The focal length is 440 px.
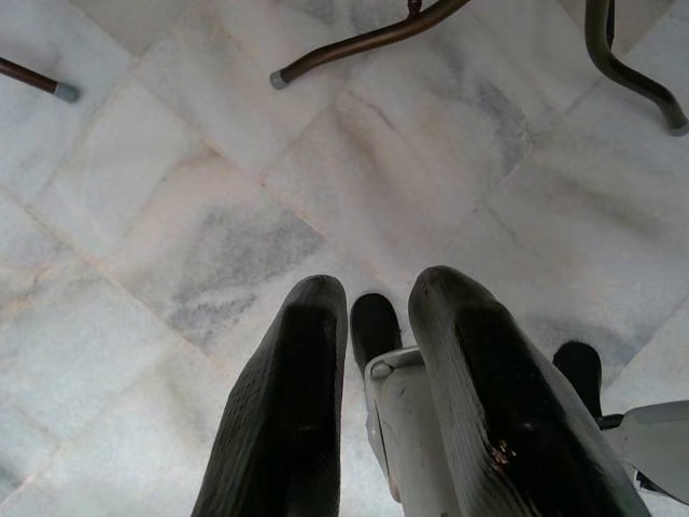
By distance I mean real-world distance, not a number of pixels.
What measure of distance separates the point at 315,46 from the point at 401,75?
143 mm

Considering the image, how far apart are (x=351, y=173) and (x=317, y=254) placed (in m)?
0.136

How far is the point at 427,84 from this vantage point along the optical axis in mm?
684

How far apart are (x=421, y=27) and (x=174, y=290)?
501mm

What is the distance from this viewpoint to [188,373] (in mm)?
651

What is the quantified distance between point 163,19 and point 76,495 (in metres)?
0.746

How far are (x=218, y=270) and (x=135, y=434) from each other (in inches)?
10.75

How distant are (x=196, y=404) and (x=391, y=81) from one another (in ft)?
1.903

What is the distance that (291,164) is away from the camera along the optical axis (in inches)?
26.50

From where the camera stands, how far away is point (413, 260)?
2.169 ft

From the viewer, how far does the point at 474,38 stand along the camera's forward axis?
2.265ft

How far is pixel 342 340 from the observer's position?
0.100 metres

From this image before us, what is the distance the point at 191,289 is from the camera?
661mm

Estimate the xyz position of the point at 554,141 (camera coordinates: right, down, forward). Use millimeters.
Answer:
(329, -181, 678)

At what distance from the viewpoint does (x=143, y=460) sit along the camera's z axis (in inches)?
25.30

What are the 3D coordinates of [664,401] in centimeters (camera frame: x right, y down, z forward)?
(47.8, 21.7, 64.4)

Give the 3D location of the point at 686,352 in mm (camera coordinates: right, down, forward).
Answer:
(516, 146, 652)

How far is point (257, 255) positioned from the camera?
26.07 inches
